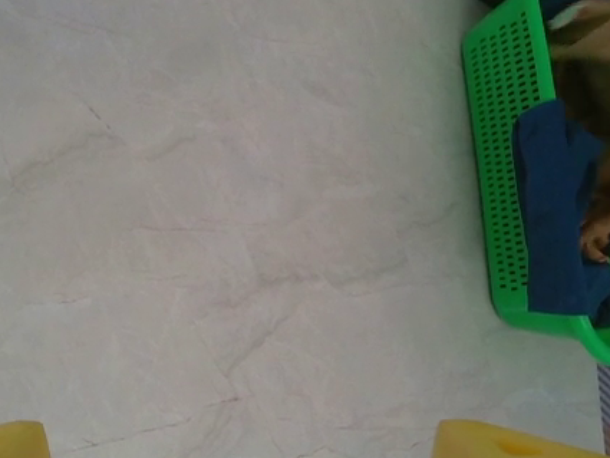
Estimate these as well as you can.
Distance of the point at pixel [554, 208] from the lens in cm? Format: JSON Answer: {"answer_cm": 47.0}
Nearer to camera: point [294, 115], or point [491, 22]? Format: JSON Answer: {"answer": "point [294, 115]"}
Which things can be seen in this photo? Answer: A green plastic basket holding dark blue and brown fabric, a pale marbled surface, and yellow gripper fingers at the bottom edge.
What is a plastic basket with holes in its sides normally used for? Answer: It is normally used for holding and carrying things such as laundry.
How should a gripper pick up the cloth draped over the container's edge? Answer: Pinch a fold of the fabric and lift it gently so it doesn't snag or drag the container along.
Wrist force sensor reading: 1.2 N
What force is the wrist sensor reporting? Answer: 1.2 N
